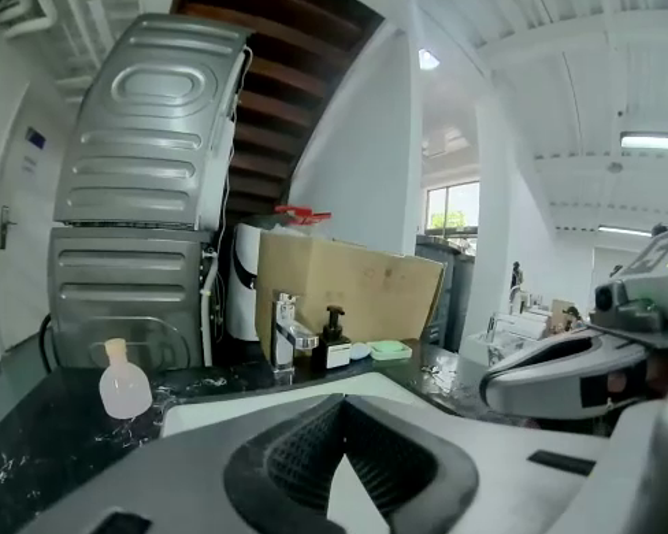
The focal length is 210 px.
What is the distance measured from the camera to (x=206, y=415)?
0.802 ft

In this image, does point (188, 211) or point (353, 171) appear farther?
point (353, 171)

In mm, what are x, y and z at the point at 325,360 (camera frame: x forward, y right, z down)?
(412, -20, 200)

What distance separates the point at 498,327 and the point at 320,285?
1.11 meters

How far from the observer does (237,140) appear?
5.073ft

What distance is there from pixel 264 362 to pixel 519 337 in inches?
55.02

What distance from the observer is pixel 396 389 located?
1.254 feet

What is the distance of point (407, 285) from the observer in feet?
2.01

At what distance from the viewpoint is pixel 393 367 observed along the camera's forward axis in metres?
0.46

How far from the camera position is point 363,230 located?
1.18 metres

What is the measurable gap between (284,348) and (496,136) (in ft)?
6.52

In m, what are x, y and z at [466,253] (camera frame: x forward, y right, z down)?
(1.538, 1.089, -0.131)

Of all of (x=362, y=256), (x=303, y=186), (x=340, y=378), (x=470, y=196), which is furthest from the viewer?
(x=470, y=196)

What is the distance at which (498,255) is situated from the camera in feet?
3.98

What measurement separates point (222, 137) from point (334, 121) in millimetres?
1260

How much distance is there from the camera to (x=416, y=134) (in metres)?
0.95

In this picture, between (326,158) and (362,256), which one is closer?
(362,256)
